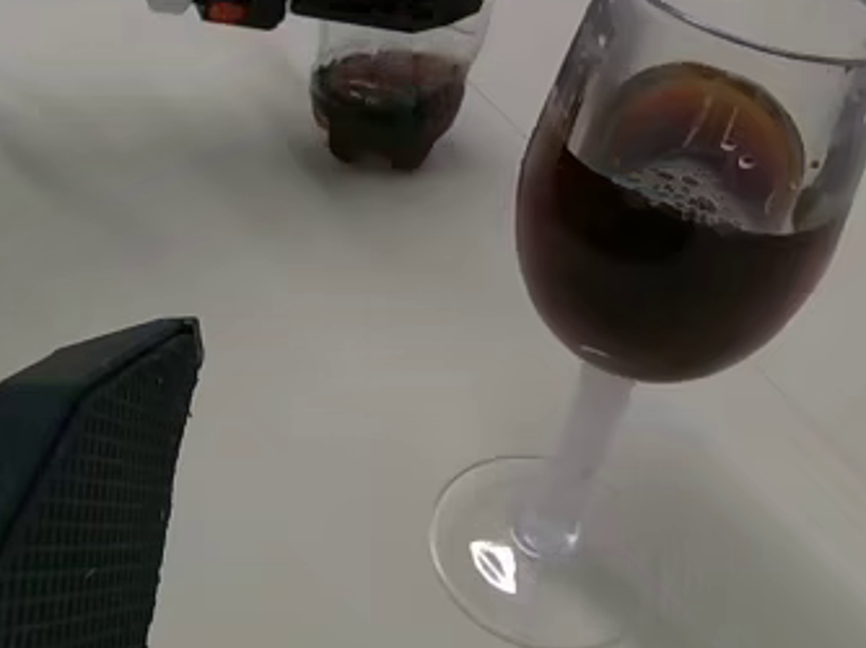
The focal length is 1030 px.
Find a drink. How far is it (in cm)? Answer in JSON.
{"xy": [665, 252], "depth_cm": 20.9}
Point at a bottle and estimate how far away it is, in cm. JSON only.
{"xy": [387, 89], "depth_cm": 41.5}
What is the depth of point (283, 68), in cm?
49.6
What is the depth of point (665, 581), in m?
0.303
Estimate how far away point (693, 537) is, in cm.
31.9
